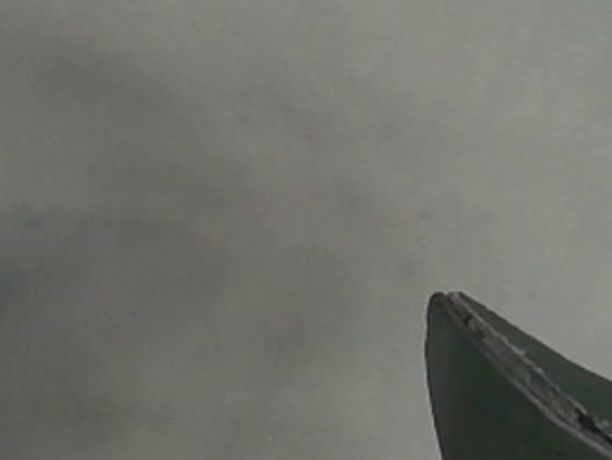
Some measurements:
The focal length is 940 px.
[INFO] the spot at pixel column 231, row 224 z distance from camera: 177 mm
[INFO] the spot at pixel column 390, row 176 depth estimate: 186 mm
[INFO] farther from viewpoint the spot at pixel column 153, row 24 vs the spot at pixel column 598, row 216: The spot at pixel column 598, row 216
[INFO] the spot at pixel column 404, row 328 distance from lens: 197 mm
